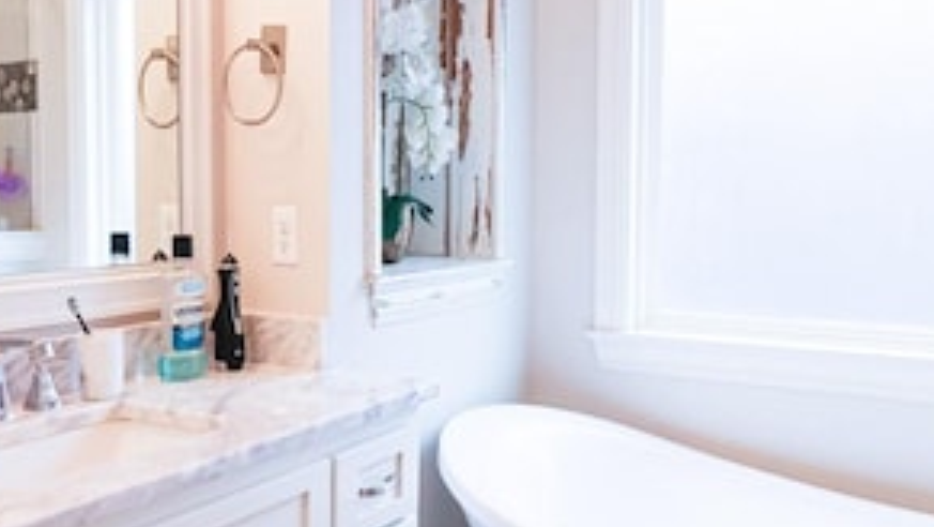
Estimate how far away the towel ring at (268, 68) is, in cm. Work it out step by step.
Edges: (262, 26), (261, 127)
Actual size ≈ 20.8 cm
Apparent size = √((262 - 261)² + (127 - 26)²) = 101 px
Focal length ≈ 940 px
Depth = focal length · actual size / apparent size = 940 · 20.8 / 101 = 193.6 cm
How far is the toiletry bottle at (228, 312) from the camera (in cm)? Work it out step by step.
Edges: (225, 254), (233, 371)
Actual size ≈ 24.2 cm
Apparent size = √((233 - 225)² + (371 - 254)²) = 117 px
Depth = focal length · actual size / apparent size = 940 · 24.2 / 117 = 194.4 cm
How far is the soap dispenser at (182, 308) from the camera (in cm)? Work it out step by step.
Edges: (183, 235), (182, 381)
Actual size ≈ 28.6 cm
Apparent size = √((183 - 182)² + (381 - 235)²) = 146 px
Depth = focal length · actual size / apparent size = 940 · 28.6 / 146 = 184.1 cm
